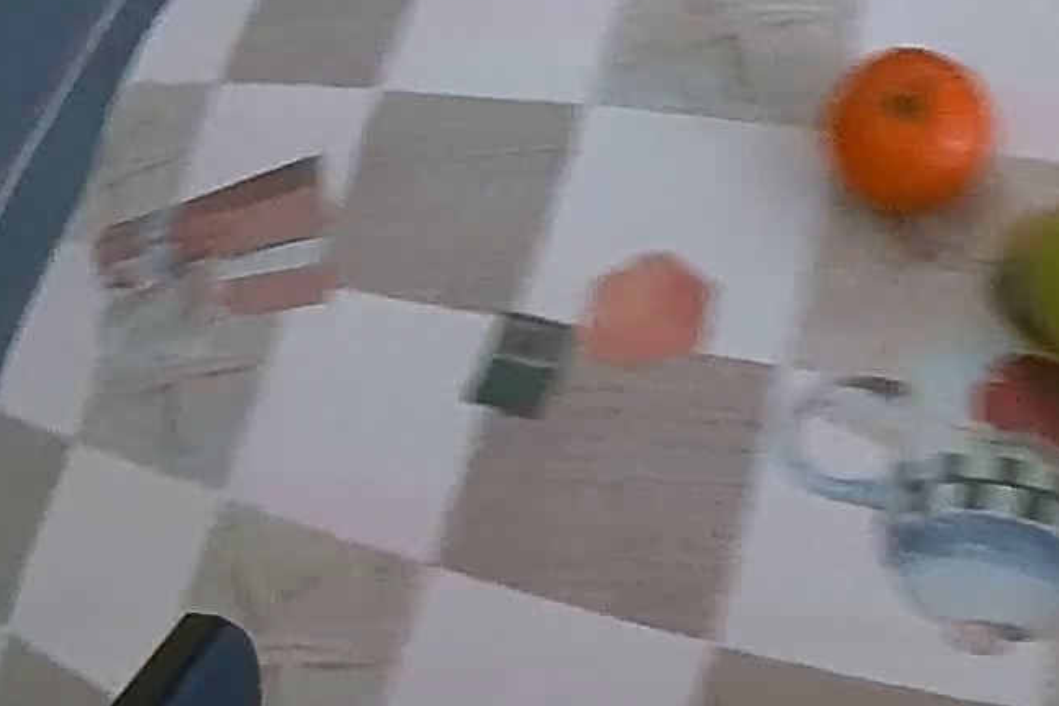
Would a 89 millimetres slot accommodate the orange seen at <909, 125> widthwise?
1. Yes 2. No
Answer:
1
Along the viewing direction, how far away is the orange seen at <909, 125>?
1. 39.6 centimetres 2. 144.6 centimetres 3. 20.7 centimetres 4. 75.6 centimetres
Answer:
3
